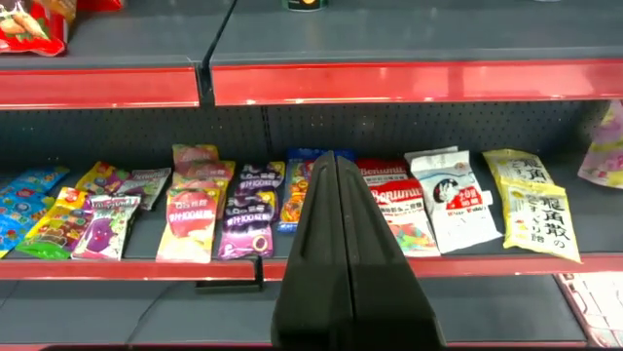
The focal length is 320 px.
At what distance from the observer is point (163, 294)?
0.965 m

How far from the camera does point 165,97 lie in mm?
358

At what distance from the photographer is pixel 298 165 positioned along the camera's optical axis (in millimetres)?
752

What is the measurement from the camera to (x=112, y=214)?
0.697 meters

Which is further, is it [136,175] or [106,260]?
[136,175]

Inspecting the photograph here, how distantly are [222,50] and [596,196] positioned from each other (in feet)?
2.835

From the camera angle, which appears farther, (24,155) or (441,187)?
(24,155)

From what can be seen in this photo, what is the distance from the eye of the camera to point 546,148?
81.6 centimetres

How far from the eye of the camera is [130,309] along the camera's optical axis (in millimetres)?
941

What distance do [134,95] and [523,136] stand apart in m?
0.841

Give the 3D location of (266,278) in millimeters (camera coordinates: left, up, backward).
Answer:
(93, -194, -645)

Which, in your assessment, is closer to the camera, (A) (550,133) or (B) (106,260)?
(B) (106,260)

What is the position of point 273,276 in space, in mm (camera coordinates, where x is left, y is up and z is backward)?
(79, -190, -642)

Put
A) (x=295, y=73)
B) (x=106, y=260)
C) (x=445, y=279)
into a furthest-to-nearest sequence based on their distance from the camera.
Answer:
(x=445, y=279) > (x=106, y=260) > (x=295, y=73)

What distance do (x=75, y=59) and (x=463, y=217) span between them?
0.686 meters

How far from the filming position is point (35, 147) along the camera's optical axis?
0.812m

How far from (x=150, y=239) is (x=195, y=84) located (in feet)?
1.486

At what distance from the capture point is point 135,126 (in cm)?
77.1

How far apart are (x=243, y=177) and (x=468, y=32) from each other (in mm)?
555

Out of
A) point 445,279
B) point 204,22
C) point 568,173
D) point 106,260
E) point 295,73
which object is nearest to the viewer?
point 295,73

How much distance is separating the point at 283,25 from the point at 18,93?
0.314 metres

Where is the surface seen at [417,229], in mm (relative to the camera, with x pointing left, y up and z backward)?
(-211, -97, -651)

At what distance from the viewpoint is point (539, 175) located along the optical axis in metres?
0.754
